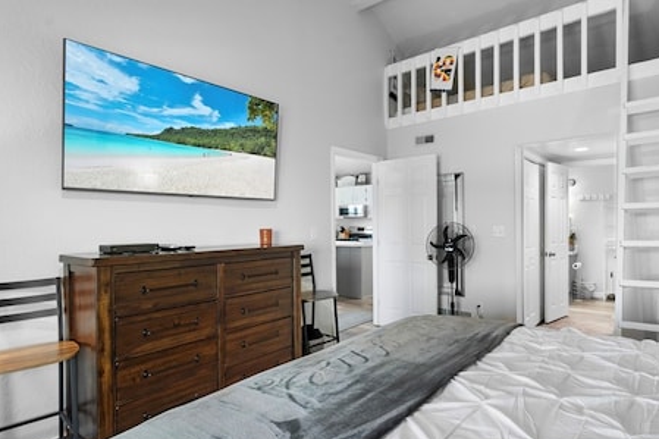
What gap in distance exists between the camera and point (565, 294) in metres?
4.50

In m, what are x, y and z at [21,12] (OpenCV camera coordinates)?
(-1.50, -1.02, 2.23)

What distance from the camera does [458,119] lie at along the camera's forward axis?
4.02m

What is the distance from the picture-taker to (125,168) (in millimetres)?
2508

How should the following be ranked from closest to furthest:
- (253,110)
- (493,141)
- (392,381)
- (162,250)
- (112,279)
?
(392,381) < (112,279) < (162,250) < (253,110) < (493,141)

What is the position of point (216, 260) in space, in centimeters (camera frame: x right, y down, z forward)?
(-63, 24, 239)

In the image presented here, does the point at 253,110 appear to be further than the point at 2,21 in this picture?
Yes

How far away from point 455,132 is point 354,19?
1.58 meters

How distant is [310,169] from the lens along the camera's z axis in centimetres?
367

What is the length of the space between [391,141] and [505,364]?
11.5ft

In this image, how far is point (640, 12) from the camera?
335cm

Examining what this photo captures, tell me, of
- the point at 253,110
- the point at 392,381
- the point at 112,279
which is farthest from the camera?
the point at 253,110

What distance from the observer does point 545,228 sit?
420 centimetres

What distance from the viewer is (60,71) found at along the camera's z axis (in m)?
2.32

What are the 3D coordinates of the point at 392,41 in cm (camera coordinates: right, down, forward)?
(78, -212, 468)

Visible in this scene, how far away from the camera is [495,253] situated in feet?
12.4

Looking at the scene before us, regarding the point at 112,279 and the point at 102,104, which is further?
the point at 102,104

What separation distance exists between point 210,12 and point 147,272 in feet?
6.35

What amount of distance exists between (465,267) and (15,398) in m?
3.53

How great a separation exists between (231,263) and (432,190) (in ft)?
7.77

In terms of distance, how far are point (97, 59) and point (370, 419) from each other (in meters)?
2.39

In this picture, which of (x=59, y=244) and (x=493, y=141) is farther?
(x=493, y=141)

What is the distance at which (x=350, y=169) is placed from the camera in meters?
6.87
